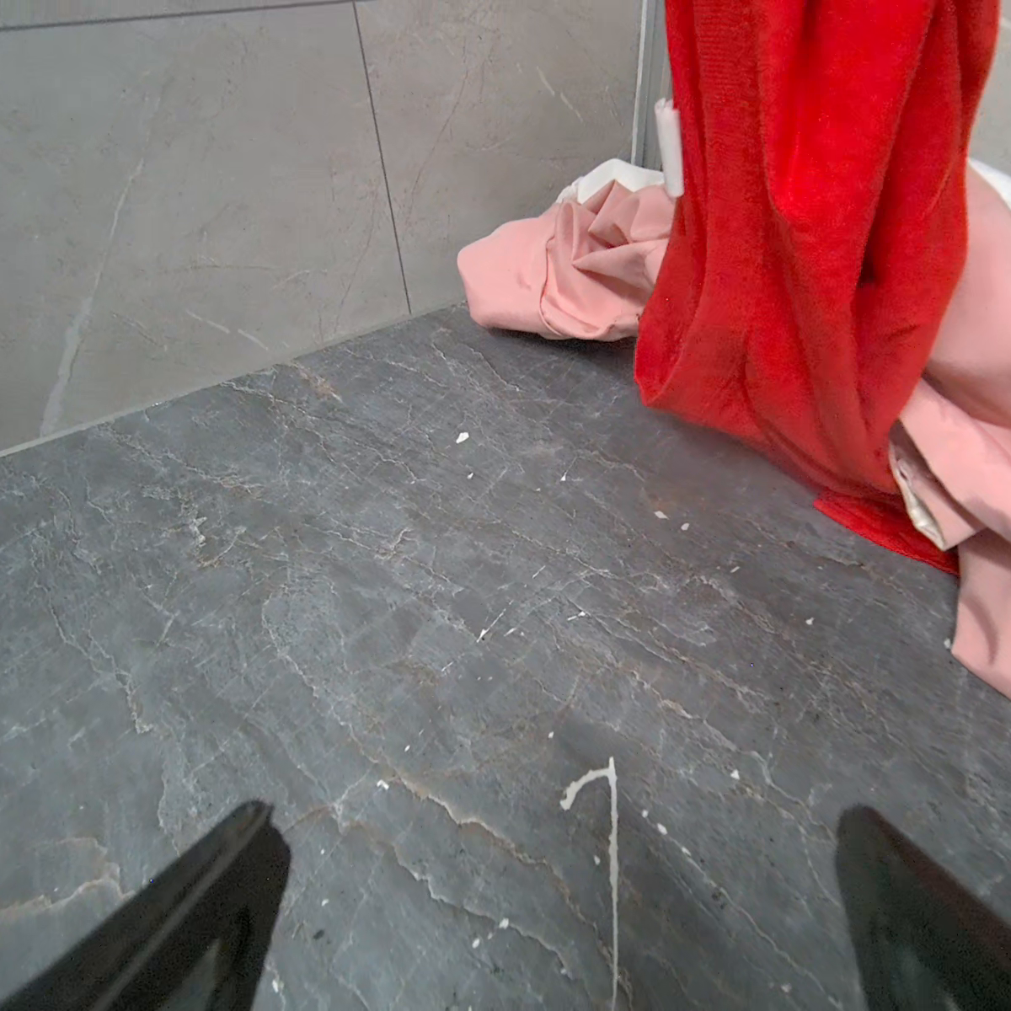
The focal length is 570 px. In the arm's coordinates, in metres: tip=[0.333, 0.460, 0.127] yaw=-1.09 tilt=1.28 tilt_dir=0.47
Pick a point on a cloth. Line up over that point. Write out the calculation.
Cloth: pixel (810, 219)
Where the gripper would land: (548, 974)
Error right in the picture ~ 0.078 m
Error up in the picture ~ 0.142 m
Picture right, in the arm's axes = (cos(yaw), sin(yaw)) = (cos(-1.09), sin(-1.09)) = (0.462, -0.887)
Picture up, in the arm's axes = (-sin(yaw), cos(yaw)) = (0.887, 0.462)
Move = error right * picture right + error up * picture up = 0.078 * (0.462, -0.887) + 0.142 * (0.887, 0.462) = (0.162, -0.004) m
Target = tip + move = (0.333, 0.460) + (0.162, -0.004) = (0.495, 0.456) m
Distance to move = sqrt(0.162**2 + (-0.004)**2) = 0.162 m
Lined up to begin with (within 0.02 m)? 0.162 >= 0.02, so no
